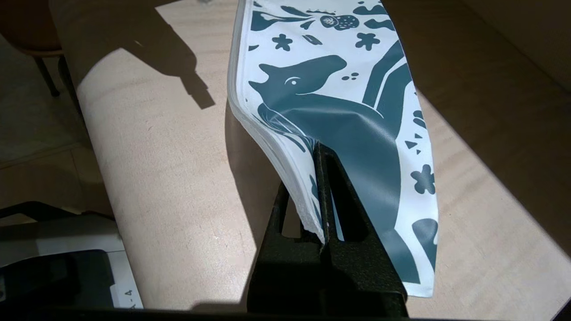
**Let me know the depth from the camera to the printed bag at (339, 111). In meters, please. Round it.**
approximately 0.13 m

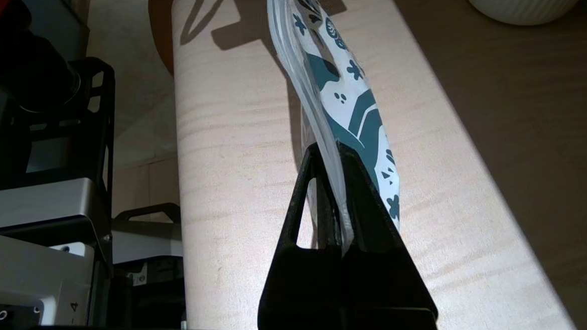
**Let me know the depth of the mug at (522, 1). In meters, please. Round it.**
approximately 0.24 m

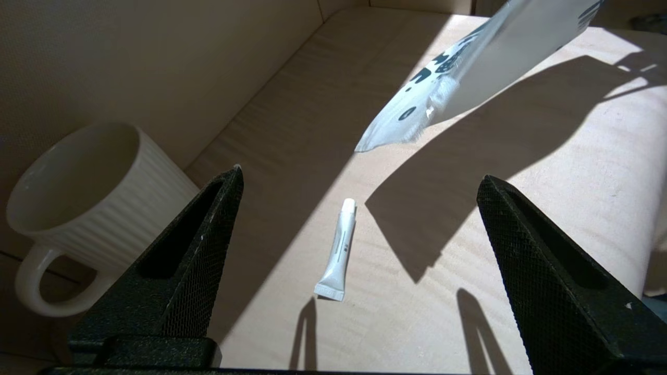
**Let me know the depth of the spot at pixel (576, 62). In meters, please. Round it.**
approximately 0.30 m

